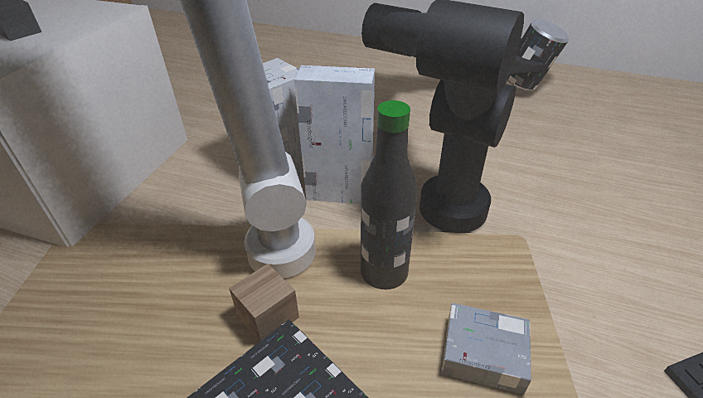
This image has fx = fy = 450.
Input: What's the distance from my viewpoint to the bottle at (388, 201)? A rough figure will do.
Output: About 45 cm.
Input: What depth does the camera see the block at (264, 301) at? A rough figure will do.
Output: About 47 cm from the camera.
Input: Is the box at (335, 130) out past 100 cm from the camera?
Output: no
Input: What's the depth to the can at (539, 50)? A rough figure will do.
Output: Approximately 80 cm.
